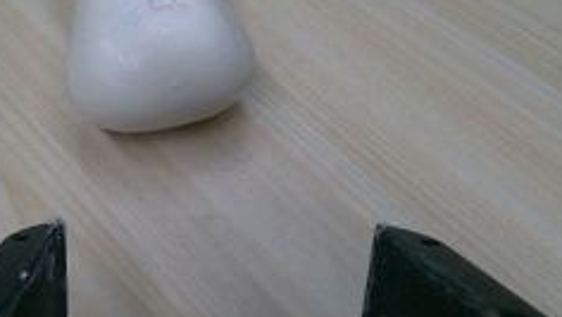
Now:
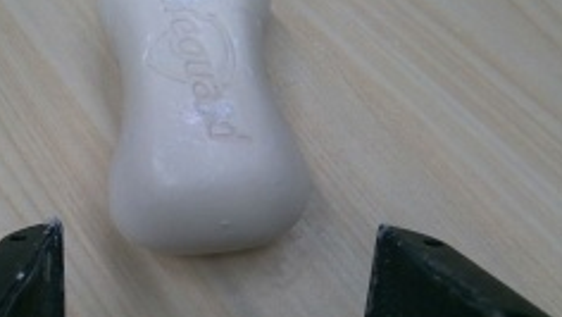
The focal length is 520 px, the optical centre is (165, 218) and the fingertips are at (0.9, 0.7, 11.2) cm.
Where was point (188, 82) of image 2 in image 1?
out of view
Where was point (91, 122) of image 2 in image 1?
[50, 42]
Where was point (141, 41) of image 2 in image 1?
out of view
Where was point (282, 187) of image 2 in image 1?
[223, 45]
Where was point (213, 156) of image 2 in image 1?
[156, 21]
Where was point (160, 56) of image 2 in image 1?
out of view
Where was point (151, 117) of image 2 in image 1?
[97, 2]
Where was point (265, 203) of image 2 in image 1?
[210, 61]
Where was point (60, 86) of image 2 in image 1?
[17, 15]
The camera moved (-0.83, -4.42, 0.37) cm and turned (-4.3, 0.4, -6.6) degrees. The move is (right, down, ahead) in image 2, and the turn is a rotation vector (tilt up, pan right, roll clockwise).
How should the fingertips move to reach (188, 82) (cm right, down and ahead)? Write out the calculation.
Match in image 1: out of view, so can't triangulate
Estimated depth: about 12.9 cm
Right of the camera = (x - centre x) * depth / focal length = (188 - 165) * 12.9 / 520 = 0.6 cm
Down from the camera = (y - centre y) * depth / focal length = (82 - 218) * 12.9 / 520 = -3.4 cm
Offset = (right, down, depth) - fingertips = (0.6, -3.4, 12.9) - (0.9, 0.7, 11.2) = (-0.3, -4.1, 1.7) cm
Between the fingers? no
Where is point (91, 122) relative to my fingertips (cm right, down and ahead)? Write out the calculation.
Match in image 1: (50, 42)
Lens distortion: small
Without the rotation = (50, 42) rotated by (4.3, -0.4, 6.6) degrees = (67, -16)
Parallax in y = -16 - 122 = -138 px
Pixels from centre = -16 - 218 = -234 px
Depth = (focal length * move down - pixels from centre * move ahead) / parallax = (520 * (-4.42) - (-234) * 0.37) / (-138) = (-2298.4 - (-86.58)) / (-138) = -2211.82 / (-138) = 16.0 cm
Right of the camera = (x - centre x) * depth / focal length = (91 - 165) * 16.0 / 520 = -2.3 cm
Down from the camera = (y - centre y) * depth / focal length = (122 - 218) * 16.0 / 520 = -3.0 cm
Offset = (right, down, depth) - fingertips = (-2.3, -3.0, 16.0) - (0.9, 0.7, 11.2) = (-3.2, -3.7, 4.8) cm
Between the fingers? no
